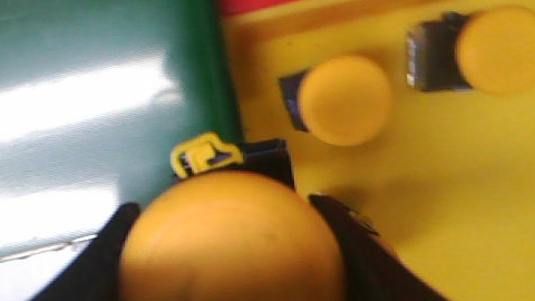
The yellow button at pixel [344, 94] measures four centimetres across.
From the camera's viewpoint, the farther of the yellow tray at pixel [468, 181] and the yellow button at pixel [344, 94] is the yellow tray.
